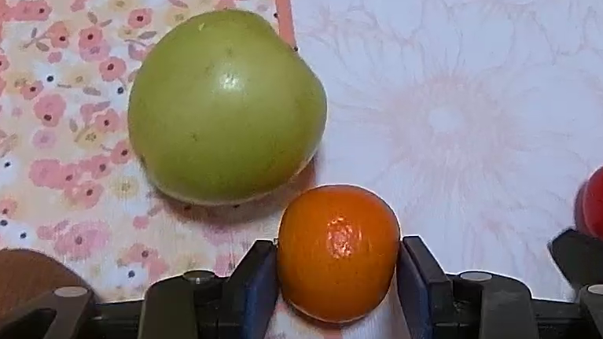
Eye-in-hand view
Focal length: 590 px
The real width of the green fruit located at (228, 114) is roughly 2 inches.
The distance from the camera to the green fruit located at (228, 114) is 6 inches.
